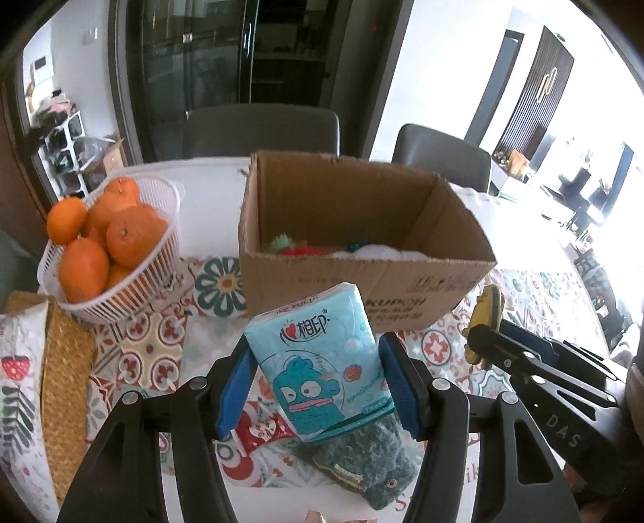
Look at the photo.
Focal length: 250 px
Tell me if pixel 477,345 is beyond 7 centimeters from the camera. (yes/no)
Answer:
yes
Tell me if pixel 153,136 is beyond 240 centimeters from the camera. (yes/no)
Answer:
no
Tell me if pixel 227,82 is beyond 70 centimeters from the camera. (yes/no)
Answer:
yes
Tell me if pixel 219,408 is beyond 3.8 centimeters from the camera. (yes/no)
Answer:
yes
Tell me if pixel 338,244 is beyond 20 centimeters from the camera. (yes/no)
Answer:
yes
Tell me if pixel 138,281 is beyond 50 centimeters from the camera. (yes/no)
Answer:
no
